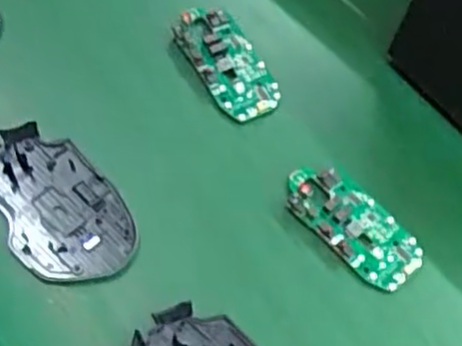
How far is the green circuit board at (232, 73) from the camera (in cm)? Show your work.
Endpoints: (190, 10), (261, 117)
Real size: about 9.1 cm
Apparent size = sqrt((261 - 190)^2 + (117 - 10)^2) = 128 px
Focal length: about 710 px
Depth = focal length * real size / apparent size = 710 * 9.1 / 128 = 50.5 cm
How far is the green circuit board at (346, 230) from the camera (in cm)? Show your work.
Endpoints: (295, 171), (408, 279)
Real size: about 10.1 cm
Apparent size = sqrt((408 - 295)^2 + (279 - 171)^2) = 156 px
Depth = focal length * real size / apparent size = 710 * 10.1 / 156 = 46.0 cm
